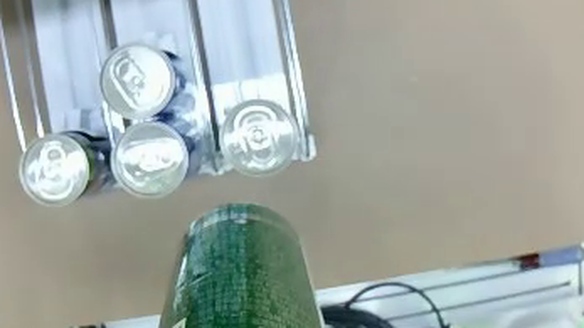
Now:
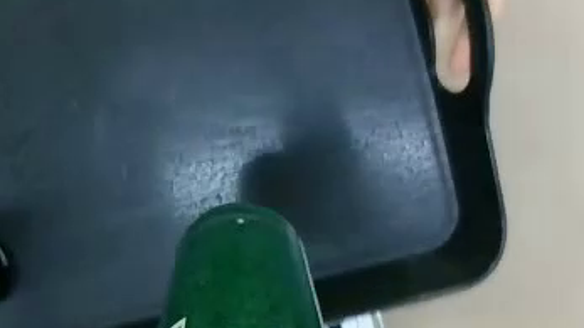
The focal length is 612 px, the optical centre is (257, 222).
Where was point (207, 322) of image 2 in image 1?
on the gripper
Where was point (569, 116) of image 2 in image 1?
out of view
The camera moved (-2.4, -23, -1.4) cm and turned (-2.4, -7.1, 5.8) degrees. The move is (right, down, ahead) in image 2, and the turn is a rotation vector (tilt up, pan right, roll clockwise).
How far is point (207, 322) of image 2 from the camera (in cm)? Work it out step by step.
Same point in image 1: it moves with the camera, so can't triangulate
Depth ~ 14.8 cm
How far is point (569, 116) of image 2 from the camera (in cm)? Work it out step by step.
Same point in image 1: out of view, so can't triangulate
Depth ~ 48.1 cm
